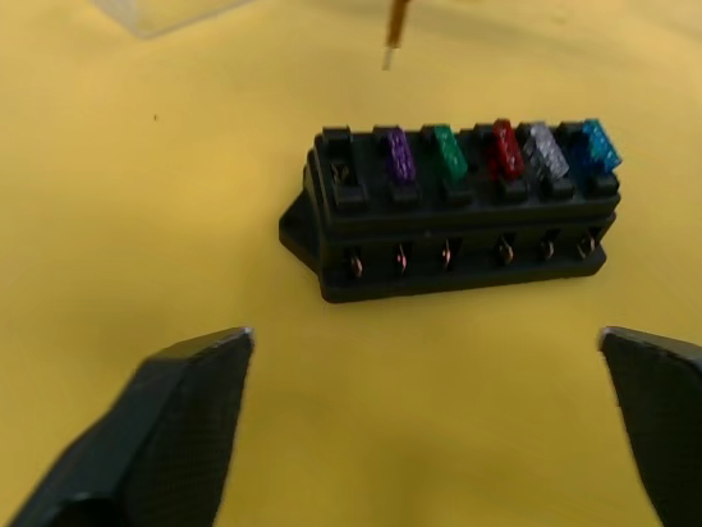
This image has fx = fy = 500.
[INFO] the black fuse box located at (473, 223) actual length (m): 0.103
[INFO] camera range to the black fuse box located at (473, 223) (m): 0.143
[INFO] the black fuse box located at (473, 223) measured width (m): 0.048
